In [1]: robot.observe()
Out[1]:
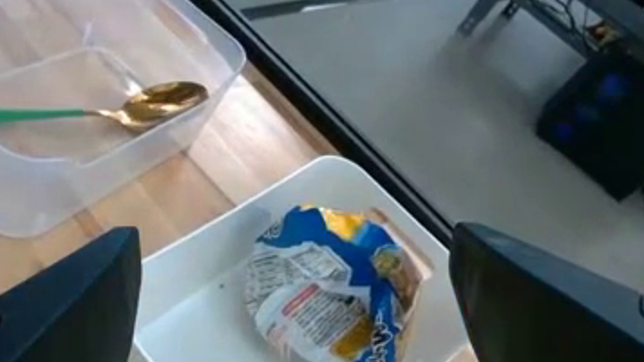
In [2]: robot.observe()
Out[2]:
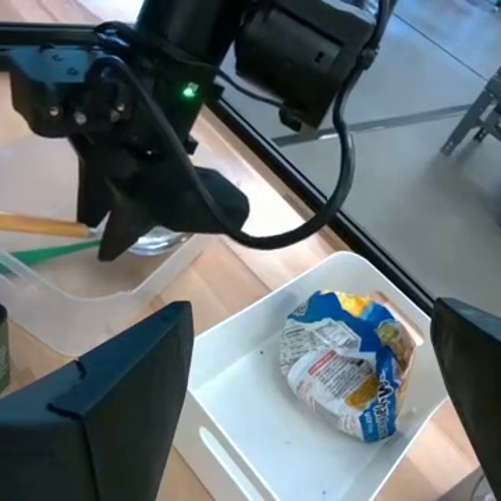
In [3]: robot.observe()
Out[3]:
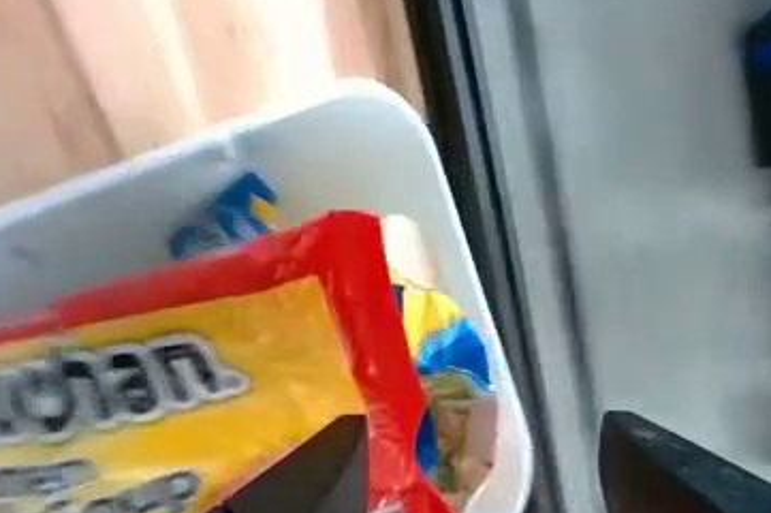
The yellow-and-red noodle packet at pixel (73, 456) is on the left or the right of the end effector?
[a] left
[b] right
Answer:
a
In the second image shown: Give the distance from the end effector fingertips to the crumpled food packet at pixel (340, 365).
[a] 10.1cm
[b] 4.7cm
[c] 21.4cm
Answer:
c
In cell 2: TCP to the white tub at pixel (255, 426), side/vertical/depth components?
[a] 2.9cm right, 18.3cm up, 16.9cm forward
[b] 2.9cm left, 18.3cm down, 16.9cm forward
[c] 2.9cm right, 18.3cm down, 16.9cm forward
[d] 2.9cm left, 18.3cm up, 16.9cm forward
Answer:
b
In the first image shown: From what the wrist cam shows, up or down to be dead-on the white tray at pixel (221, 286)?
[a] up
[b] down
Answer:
b
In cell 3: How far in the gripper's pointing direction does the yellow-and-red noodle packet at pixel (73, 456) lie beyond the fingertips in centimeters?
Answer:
1.5cm.
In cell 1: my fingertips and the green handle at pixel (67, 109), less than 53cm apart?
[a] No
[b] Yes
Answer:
b
